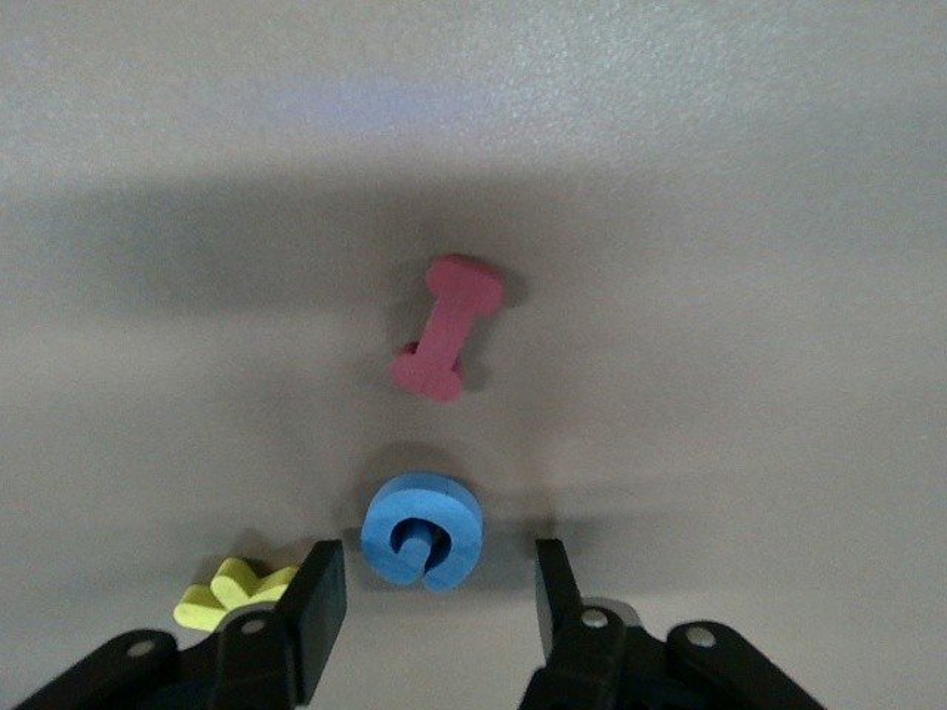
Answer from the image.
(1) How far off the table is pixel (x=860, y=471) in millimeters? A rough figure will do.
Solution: 0 millimeters
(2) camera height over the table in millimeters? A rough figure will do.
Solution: 128 millimeters
